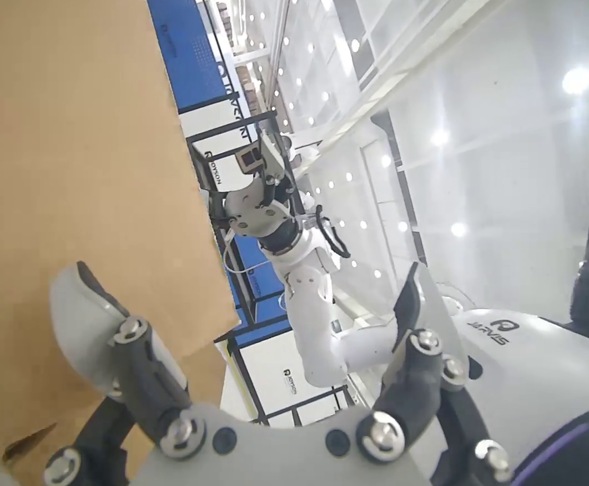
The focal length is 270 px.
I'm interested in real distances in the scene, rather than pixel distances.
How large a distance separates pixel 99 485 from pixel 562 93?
590.9 cm

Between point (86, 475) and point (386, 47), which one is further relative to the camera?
point (386, 47)

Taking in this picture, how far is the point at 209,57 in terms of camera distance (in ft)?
9.526

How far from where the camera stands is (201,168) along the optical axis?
1116 millimetres

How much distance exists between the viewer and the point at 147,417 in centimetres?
6.4

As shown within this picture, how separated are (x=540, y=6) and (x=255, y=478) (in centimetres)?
611.3

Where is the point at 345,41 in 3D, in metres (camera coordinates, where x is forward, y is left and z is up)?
(4.871, -0.930, 3.661)

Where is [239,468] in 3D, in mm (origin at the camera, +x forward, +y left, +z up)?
(50, 11, -46)

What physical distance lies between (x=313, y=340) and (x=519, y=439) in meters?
0.268

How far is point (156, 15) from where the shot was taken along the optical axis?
276.2cm

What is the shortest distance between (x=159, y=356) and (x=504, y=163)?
19.519 feet

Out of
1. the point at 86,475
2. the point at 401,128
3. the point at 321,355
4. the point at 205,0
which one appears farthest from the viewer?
the point at 401,128

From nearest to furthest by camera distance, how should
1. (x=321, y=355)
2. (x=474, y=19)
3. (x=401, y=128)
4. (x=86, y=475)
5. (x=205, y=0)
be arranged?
(x=86, y=475) → (x=321, y=355) → (x=205, y=0) → (x=474, y=19) → (x=401, y=128)

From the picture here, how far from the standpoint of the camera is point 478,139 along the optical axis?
15.631 feet

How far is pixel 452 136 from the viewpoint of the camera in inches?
198.28

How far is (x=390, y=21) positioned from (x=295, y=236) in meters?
5.269

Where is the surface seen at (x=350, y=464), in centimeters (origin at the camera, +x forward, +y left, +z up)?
(5.1, -1.1, -4.5)

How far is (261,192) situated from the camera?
1.008ft

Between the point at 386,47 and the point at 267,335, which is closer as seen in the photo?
the point at 267,335

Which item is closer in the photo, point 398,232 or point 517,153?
point 517,153

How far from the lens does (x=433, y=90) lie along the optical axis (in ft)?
16.611

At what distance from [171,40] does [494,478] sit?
3831mm

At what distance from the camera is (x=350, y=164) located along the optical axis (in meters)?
6.347
